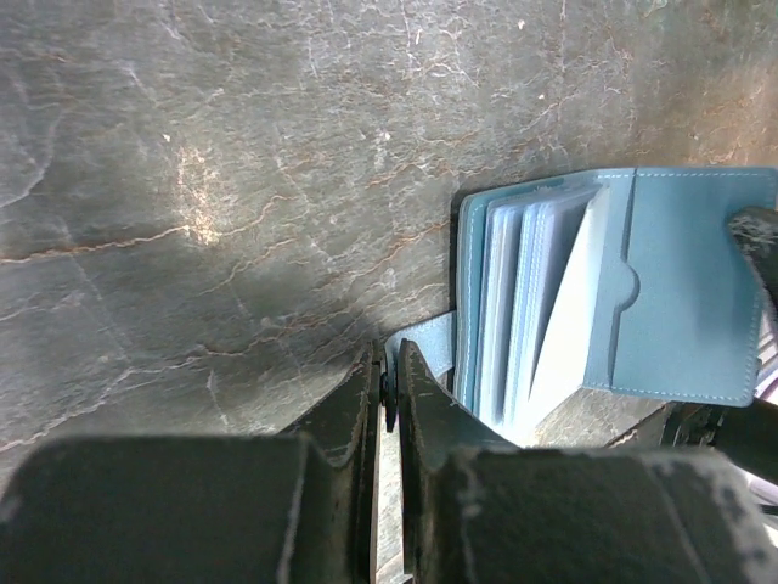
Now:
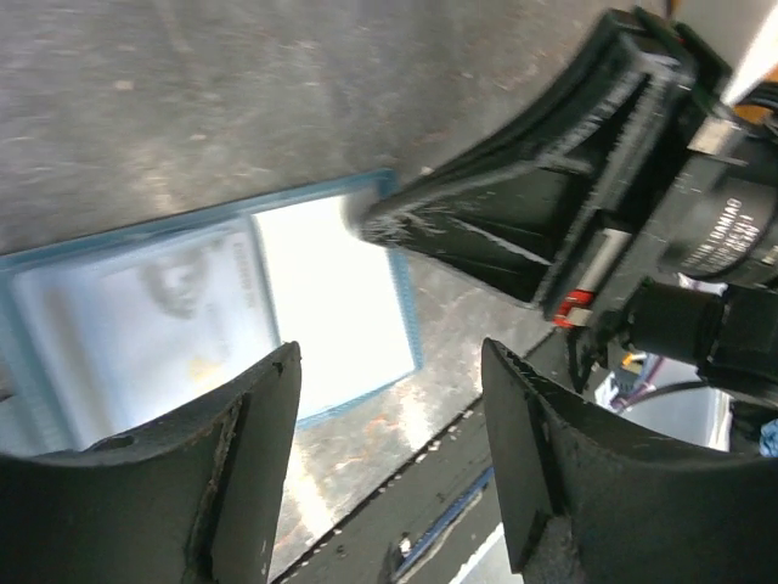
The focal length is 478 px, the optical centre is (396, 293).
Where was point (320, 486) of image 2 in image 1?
hidden
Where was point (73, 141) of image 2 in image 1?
[474, 55]
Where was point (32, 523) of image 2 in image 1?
on the gripper
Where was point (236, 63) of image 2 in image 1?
[585, 47]
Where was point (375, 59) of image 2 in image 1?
[656, 91]
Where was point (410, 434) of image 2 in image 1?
hidden
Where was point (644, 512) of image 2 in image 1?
on the gripper
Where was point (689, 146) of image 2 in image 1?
out of view
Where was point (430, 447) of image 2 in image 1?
hidden
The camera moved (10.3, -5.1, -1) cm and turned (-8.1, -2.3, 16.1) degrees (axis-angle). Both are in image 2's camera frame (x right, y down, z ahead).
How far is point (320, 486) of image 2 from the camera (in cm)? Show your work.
In image 1: hidden, so can't triangulate
Depth by eye ≈ 23.5 cm
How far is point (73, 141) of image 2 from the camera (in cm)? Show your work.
In image 1: (474, 55)
Lens distortion: small
Corrected for the turn = (474, 55) rotated by (8.1, 2.3, -16.1) degrees = (416, -54)
Shift in x = 416 - 73 = 343 px
Pixels from centre = 416 - 396 = 20 px
Depth = (focal length × move right - pixels from centre × move ahead) / shift = (478 × 10.3 - 20 × (-1)) / 343 = (4923.4 - (-20)) / 343 = 4943.4 / 343 = 14.4 cm
